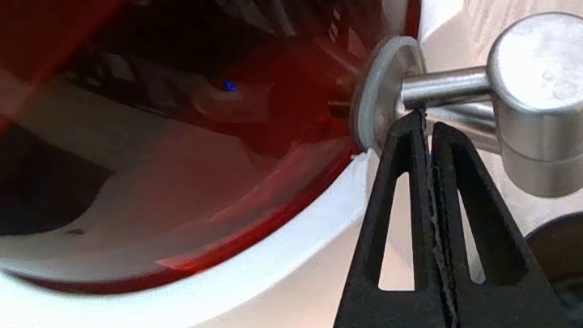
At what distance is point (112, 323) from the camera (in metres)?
0.150

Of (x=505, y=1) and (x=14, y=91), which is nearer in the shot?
(x=14, y=91)

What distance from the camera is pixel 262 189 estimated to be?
0.460ft

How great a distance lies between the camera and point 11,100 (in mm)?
107

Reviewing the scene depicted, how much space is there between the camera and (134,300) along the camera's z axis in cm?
15.1

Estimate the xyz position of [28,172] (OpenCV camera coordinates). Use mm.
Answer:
(-54, 2, 119)

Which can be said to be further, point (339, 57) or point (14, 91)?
point (339, 57)

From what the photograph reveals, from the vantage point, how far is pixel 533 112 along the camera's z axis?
3.63 inches

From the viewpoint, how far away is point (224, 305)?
0.139 meters

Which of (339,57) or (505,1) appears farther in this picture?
(505,1)

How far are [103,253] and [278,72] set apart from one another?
2.58 inches

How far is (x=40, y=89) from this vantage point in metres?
0.107

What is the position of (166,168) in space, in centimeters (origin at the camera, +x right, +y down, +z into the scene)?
(-2.8, 0.1, 12.8)

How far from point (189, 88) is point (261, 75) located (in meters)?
0.016

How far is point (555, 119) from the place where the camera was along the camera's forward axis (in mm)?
92

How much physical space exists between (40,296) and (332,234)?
0.292 feet

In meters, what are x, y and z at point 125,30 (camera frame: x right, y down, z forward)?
(-0.031, -0.026, 0.106)

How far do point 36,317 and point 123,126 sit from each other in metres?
0.077

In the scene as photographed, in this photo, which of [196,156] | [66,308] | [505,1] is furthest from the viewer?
[505,1]

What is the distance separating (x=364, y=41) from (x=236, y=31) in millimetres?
38

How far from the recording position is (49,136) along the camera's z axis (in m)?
0.114

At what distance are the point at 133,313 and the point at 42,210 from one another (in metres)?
0.038

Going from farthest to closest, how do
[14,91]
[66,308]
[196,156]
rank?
[66,308]
[196,156]
[14,91]
